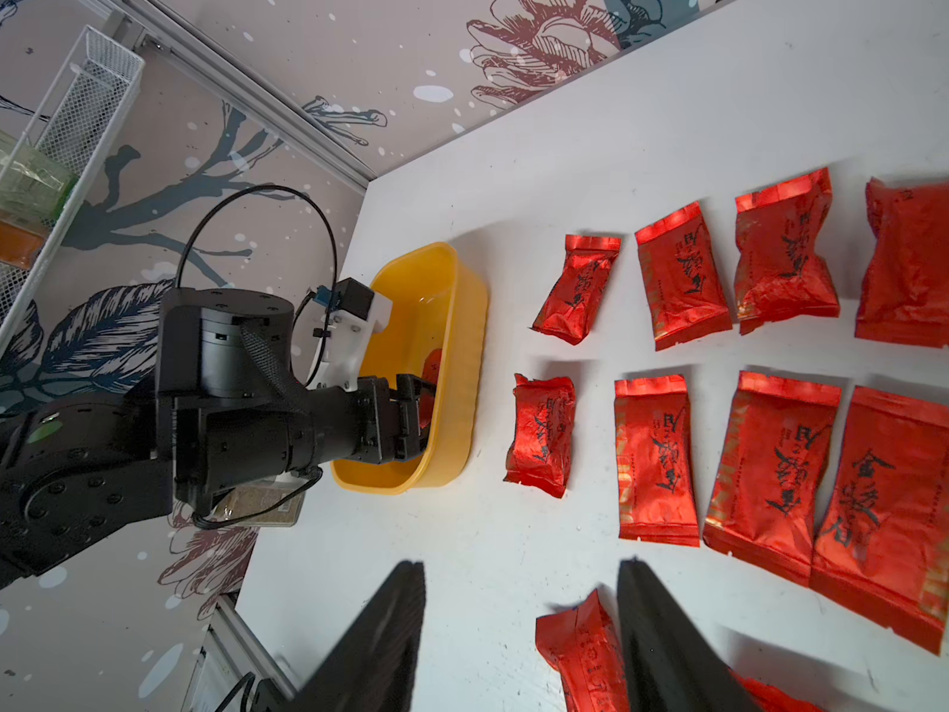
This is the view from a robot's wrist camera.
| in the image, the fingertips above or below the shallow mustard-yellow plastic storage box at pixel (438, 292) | below |
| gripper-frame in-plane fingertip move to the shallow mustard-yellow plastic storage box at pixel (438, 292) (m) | 0.102 left, then 0.075 down |
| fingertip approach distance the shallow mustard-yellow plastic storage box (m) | 0.421 |
